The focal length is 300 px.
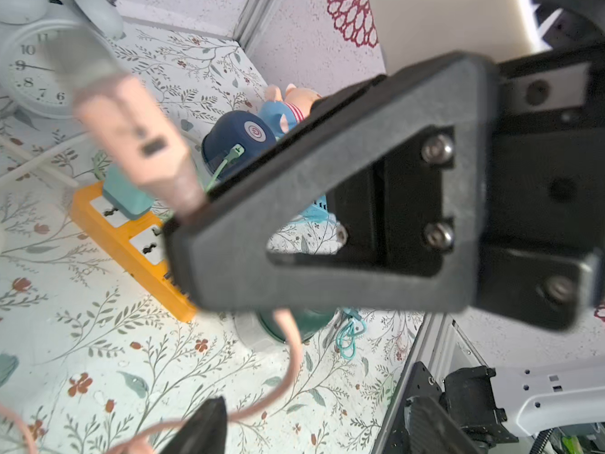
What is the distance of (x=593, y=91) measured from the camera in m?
0.067

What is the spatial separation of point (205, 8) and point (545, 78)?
0.717 m

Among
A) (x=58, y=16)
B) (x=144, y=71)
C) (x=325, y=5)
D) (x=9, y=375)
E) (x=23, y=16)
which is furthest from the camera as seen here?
(x=325, y=5)

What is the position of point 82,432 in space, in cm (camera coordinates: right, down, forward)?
(-16.9, 15.0, 24.2)

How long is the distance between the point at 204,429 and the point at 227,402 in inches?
10.55

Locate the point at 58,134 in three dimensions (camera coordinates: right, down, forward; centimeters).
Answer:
(-26.2, -9.3, 35.4)

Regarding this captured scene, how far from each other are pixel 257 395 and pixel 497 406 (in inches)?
11.23

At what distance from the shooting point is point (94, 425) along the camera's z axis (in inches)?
9.74

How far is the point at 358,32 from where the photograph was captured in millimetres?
620

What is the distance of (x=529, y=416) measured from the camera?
0.316 m

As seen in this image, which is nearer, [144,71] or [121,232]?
[121,232]

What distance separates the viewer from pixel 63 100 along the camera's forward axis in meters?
0.339

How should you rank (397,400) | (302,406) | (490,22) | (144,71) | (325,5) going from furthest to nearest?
(325,5) > (144,71) > (397,400) > (302,406) > (490,22)

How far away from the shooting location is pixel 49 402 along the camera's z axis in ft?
0.792

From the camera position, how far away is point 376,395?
42.5 centimetres

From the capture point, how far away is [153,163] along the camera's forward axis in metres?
0.055

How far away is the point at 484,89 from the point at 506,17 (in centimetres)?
2.3

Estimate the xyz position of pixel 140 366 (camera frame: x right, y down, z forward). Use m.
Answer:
(-0.146, 0.120, 0.285)

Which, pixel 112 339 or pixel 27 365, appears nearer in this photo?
pixel 27 365

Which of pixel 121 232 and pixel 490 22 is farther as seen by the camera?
pixel 121 232

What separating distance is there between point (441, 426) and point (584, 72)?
0.288 ft

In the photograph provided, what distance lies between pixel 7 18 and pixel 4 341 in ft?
0.760

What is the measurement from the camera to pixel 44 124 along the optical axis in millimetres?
351
